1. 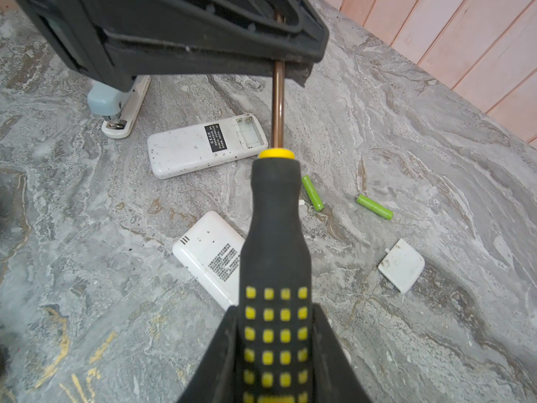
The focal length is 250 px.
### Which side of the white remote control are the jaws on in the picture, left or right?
right

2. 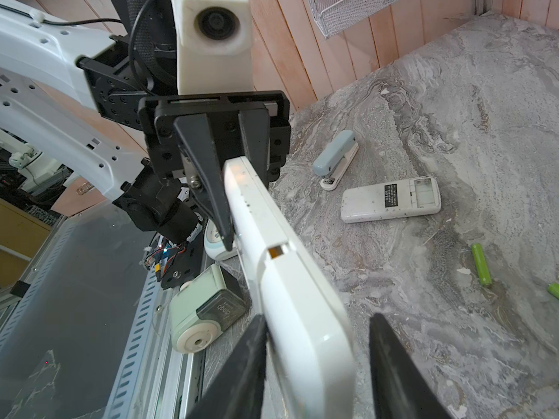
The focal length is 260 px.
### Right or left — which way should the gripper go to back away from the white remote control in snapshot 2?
left

